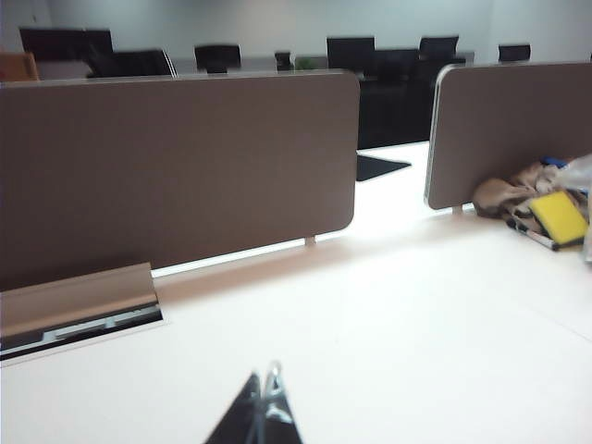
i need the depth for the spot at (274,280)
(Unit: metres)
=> ~0.747 m
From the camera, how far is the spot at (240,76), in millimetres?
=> ~686 mm
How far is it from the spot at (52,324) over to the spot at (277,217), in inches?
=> ~16.0 in
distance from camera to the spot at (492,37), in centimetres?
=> ~428.2 cm
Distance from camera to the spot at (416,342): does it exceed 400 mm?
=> yep
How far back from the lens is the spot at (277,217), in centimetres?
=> ~81.3 cm
